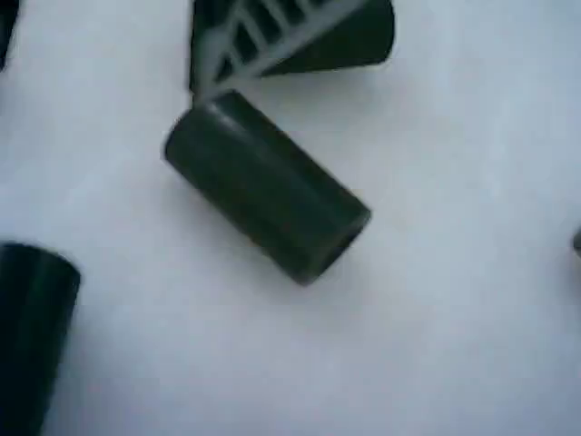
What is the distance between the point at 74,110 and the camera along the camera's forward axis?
0.182 m

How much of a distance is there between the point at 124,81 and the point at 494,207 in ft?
0.567

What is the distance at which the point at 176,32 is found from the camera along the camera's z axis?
0.546 ft

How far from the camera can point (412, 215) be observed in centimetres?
19.4

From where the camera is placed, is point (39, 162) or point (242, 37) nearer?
point (242, 37)

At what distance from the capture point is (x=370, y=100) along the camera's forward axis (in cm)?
17.3

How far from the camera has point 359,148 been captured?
0.182m

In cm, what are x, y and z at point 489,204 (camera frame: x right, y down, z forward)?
(9.3, -0.3, 18.9)

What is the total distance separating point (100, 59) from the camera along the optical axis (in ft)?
0.567

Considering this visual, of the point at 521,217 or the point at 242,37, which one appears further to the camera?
the point at 521,217

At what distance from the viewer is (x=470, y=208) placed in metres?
0.191

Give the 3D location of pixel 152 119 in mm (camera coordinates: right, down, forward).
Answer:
(-59, -41, 182)

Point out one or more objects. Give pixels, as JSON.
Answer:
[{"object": "loose black sleeve", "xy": [268, 213]}]

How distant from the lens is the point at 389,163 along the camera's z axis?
18.4 centimetres

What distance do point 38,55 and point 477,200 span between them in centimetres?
20.1

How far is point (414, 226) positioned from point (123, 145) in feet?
0.459
